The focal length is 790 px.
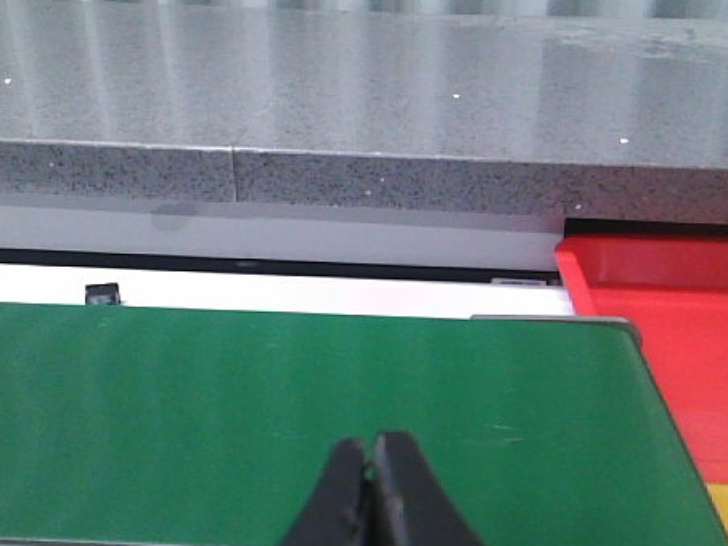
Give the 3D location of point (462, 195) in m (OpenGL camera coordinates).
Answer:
(0.064, 0.051, -0.519)

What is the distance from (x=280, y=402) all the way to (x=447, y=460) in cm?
7.3

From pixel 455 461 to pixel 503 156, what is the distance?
0.272 m

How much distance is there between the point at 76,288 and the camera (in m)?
0.551

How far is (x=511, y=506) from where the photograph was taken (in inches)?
10.48

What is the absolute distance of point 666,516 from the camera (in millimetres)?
263

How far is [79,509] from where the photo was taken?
264 millimetres

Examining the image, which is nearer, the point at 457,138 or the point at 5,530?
the point at 5,530

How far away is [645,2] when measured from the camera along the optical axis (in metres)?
0.967

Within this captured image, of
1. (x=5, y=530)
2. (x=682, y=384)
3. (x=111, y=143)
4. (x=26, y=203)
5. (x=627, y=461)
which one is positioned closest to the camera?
(x=5, y=530)

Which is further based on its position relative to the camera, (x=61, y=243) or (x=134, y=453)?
(x=61, y=243)

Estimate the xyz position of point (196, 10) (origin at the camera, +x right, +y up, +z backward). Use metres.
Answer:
(-0.206, 0.323, -0.984)

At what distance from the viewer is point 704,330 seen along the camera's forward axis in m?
0.499

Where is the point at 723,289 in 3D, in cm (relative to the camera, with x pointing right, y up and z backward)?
(24.4, -1.1, -53.9)

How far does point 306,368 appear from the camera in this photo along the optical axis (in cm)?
33.9

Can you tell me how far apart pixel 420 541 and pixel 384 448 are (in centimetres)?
2.5

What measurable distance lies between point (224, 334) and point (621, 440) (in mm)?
176

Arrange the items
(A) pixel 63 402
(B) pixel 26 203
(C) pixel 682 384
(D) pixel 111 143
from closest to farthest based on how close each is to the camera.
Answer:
(A) pixel 63 402 < (C) pixel 682 384 < (D) pixel 111 143 < (B) pixel 26 203

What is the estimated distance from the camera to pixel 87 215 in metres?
0.570

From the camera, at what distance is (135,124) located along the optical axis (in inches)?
22.22

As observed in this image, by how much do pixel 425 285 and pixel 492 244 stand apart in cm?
5.5

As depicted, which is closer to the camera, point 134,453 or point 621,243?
point 134,453

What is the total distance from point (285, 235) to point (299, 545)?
1.602 feet
